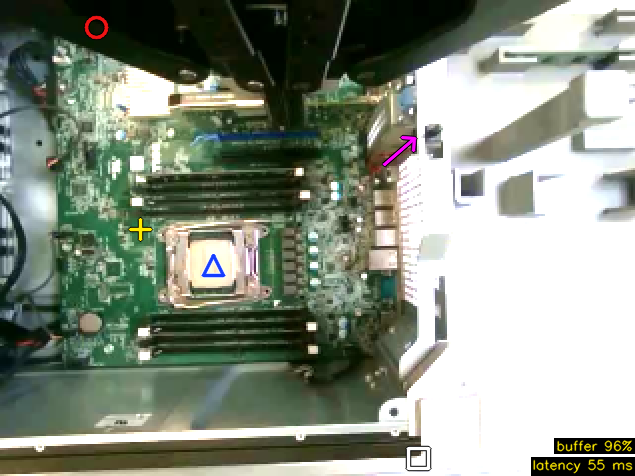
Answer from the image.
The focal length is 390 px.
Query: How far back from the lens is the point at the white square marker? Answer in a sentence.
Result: It's roughly 14.6 in from the lens.
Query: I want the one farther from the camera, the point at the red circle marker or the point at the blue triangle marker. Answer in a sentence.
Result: The point at the blue triangle marker lies farther out.
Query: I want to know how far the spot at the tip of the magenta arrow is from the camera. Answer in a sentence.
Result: It's about 8.6 in away.
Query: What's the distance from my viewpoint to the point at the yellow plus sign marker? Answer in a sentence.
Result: The depth is 13.9 in.
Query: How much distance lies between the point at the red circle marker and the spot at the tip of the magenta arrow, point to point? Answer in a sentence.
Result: It comes to 6.9 in.
